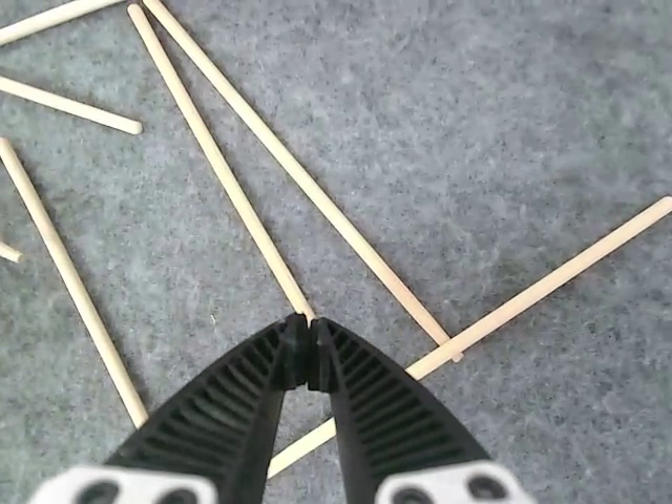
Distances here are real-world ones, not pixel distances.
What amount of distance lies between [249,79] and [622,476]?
203mm

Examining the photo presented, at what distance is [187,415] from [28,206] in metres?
0.150

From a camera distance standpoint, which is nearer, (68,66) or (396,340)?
(396,340)

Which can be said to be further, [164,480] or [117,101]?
[117,101]

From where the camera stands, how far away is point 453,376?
0.569ft

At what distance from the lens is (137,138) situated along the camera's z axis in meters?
0.195

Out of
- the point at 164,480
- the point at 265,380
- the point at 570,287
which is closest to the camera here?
the point at 164,480

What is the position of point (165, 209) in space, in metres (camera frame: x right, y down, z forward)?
(-0.073, -0.017, 0.191)

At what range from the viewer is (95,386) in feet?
0.611

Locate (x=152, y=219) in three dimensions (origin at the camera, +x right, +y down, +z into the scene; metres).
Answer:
(-0.078, -0.013, 0.191)

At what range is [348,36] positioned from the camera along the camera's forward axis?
19.1 centimetres

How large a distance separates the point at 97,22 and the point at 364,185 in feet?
0.445

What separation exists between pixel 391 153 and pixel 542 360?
95 mm

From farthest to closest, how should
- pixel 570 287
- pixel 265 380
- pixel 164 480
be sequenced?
pixel 570 287 > pixel 265 380 > pixel 164 480

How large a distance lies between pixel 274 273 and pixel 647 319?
5.37 inches

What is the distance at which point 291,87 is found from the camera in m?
0.191

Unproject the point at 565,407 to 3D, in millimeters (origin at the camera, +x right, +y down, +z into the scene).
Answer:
(78, 55, 169)

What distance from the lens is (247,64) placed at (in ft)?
0.637

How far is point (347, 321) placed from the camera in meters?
0.180

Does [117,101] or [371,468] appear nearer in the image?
[371,468]

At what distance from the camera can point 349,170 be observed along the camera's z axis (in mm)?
185

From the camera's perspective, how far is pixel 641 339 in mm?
169

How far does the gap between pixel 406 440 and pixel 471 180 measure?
0.388 feet
